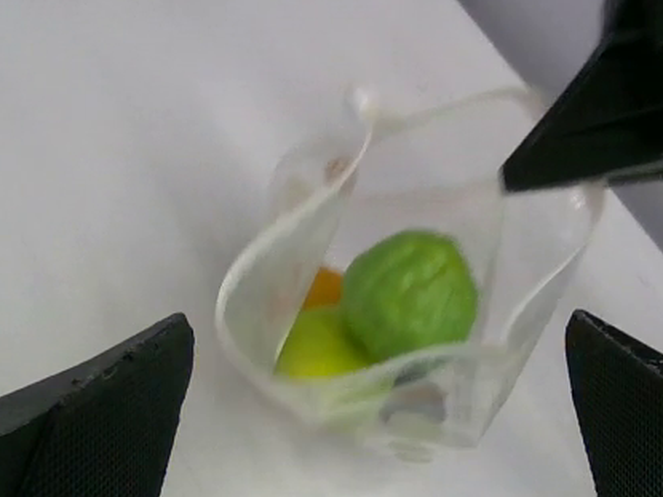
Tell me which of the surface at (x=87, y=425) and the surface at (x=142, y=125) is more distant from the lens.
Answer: The surface at (x=142, y=125).
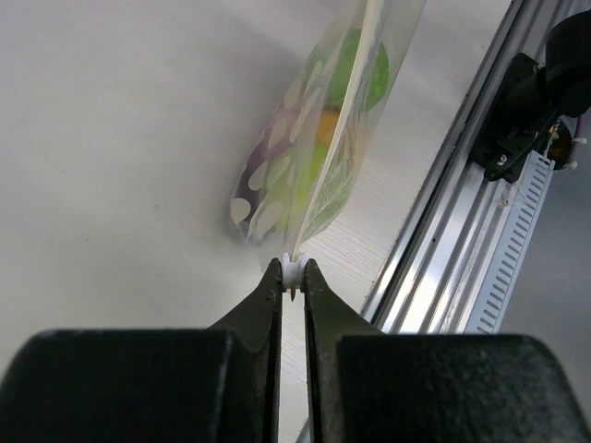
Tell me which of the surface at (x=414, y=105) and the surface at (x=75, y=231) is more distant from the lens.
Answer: The surface at (x=414, y=105).
